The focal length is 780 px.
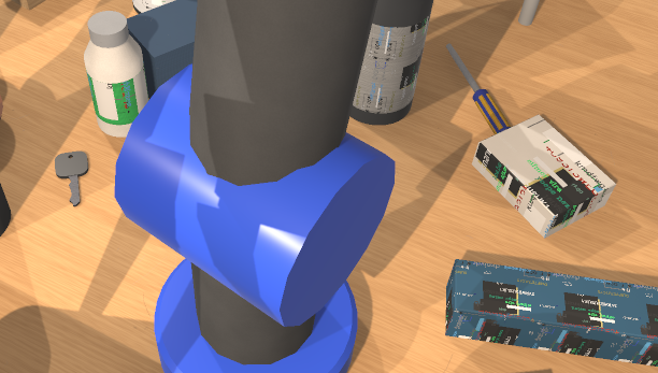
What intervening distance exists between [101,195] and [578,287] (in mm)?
370

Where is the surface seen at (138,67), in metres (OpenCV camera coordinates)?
(-0.154, -0.096, 0.626)

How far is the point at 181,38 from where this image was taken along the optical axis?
2.163 ft

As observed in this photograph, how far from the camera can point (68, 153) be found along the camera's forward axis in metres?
0.65

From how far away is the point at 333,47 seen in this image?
1.091 ft

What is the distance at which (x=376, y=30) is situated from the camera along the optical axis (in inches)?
24.42

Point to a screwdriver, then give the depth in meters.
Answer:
(482,98), 0.710 meters

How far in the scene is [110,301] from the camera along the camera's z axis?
1.849 ft

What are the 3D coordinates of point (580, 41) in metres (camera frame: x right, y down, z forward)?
(0.252, -0.146, 0.796)

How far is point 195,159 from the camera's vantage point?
386 mm

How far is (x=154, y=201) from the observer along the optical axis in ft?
1.32

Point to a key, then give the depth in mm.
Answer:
[72,171], 635 mm

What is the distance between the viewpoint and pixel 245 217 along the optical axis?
375mm
